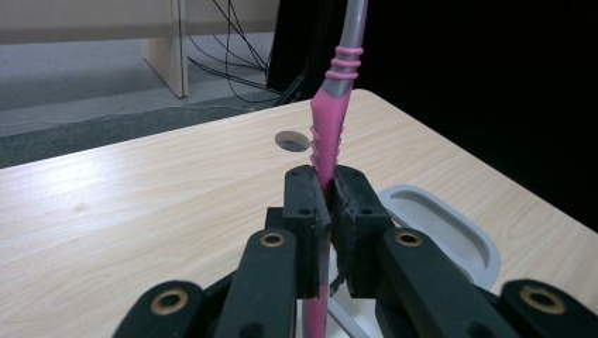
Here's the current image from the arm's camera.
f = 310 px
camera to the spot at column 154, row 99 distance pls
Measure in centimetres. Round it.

roughly 153 cm

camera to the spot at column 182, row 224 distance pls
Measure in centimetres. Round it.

roughly 28 cm

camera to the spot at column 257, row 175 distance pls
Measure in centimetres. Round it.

roughly 36 cm

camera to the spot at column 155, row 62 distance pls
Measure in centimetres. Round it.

roughly 170 cm

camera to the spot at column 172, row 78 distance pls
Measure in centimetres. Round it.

roughly 157 cm

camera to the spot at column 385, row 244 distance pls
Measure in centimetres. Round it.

roughly 7 cm

